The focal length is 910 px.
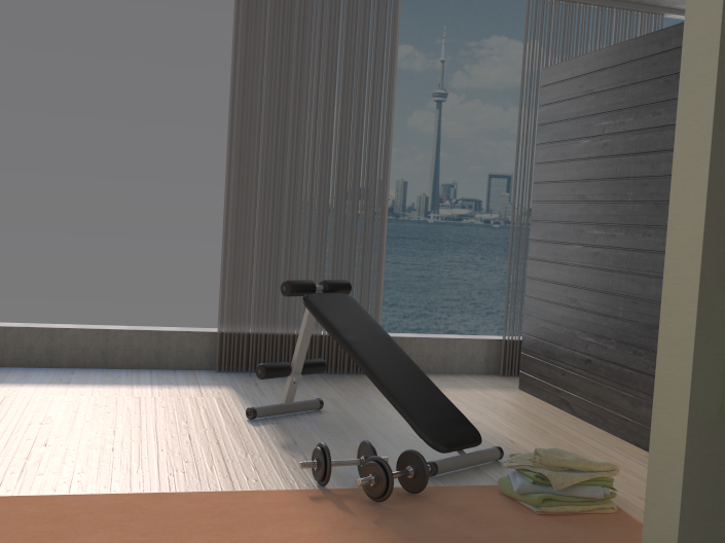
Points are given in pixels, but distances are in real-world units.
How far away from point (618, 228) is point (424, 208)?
3119cm

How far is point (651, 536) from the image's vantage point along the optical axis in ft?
9.57

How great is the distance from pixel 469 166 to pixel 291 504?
107 feet

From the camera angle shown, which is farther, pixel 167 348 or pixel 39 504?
pixel 167 348

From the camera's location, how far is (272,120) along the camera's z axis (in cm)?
606

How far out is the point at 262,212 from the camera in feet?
20.0

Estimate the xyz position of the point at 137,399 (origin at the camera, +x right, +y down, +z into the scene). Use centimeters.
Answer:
(-125, 71, 512)

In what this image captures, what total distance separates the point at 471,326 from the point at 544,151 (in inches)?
1185

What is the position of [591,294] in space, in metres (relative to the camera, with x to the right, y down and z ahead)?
(1.32, 0.13, 5.19)

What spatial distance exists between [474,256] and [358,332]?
103 ft

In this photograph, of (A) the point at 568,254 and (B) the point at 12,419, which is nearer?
(B) the point at 12,419

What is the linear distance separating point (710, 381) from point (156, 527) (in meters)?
1.87

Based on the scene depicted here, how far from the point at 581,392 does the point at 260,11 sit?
10.4ft

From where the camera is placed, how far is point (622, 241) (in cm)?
488

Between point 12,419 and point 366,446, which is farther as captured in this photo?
point 12,419

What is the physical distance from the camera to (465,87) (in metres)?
35.4

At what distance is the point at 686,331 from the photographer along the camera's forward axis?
2.78 m

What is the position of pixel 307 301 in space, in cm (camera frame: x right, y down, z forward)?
(-27, 15, 456)

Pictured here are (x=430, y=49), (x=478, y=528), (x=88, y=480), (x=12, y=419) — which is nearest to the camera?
(x=478, y=528)

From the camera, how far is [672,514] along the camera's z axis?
2810mm

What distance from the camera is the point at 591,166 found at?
17.2 ft

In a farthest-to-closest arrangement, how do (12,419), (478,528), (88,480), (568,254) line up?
(568,254)
(12,419)
(88,480)
(478,528)

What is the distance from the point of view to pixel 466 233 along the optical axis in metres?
35.6
